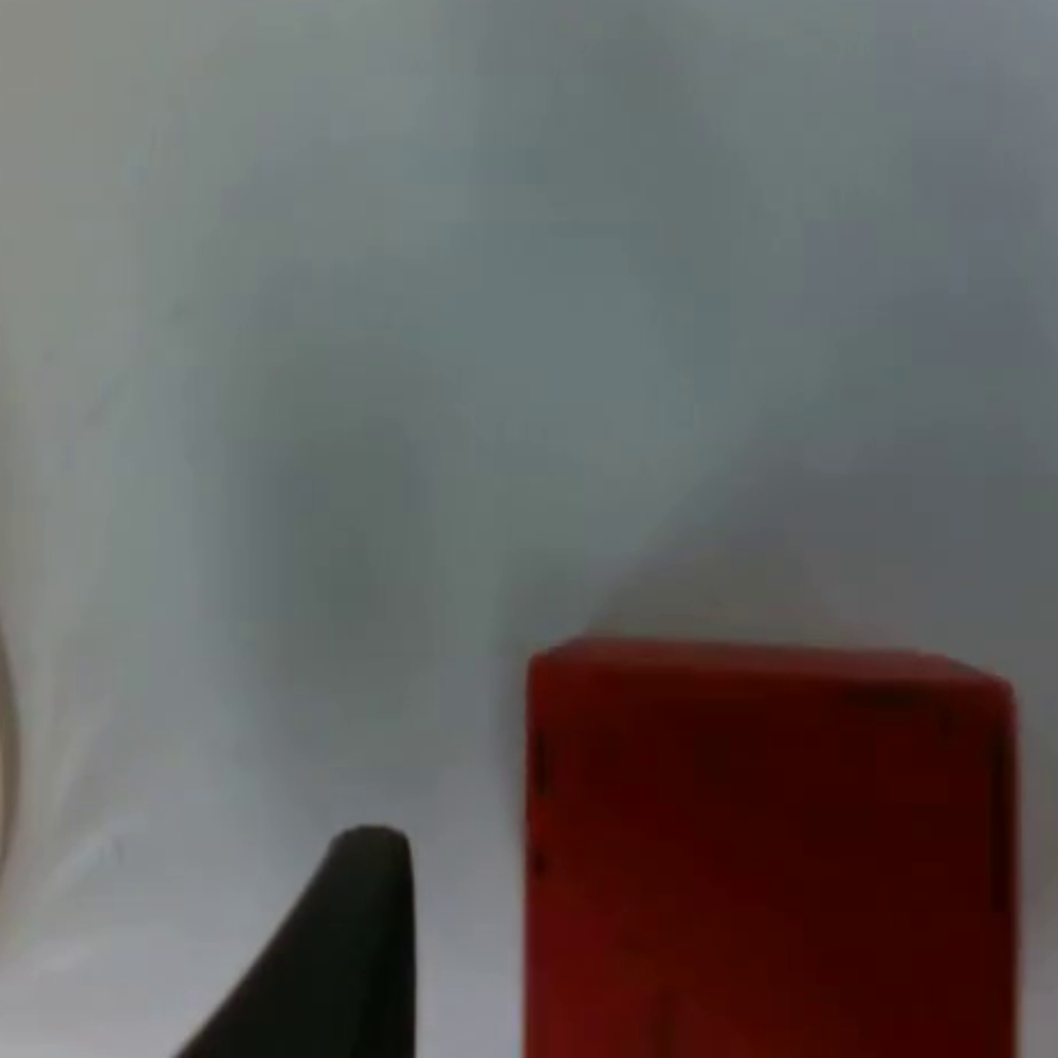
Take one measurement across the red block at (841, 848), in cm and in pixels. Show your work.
Real size ≈ 4.9 cm
Edges: (526, 848), (1018, 848)
Size in pixels = 1018 − 526 = 492 px
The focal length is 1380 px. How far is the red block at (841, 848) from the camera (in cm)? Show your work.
Depth = focal length × real size ÷ size in pixels = 1380 × 4.9 ÷ 492 = 13.7 cm
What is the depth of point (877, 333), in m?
0.19
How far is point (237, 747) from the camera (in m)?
0.20
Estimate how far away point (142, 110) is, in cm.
20.9
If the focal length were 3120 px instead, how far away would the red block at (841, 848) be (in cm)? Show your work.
Depth = focal length × real size ÷ size in pixels = 3120 × 4.9 ÷ 492 = 31.1 cm
